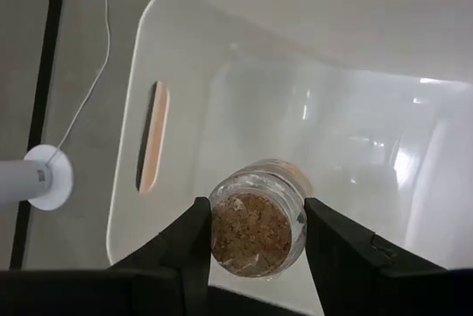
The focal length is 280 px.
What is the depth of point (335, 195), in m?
0.175
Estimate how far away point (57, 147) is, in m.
1.279
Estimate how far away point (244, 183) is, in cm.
9.8
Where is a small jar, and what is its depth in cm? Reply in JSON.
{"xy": [270, 187], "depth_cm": 9.6}
